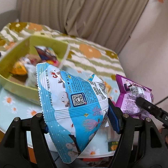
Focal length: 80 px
- If I'm looking through this camera, how far away is the blue bag at pixel column 72, row 103 (mm)? Roughly is fine. Leave out the unit.
= 79
- If I'm looking through this camera, how far away is the green box at pixel column 31, row 49 (mm)? Roughly is fine. Leave out the unit.
= 389
- If I'm looking through this camera, how far away is pixel column 100, row 41 (mm)? Roughly is fine. Leave out the unit.
= 1329
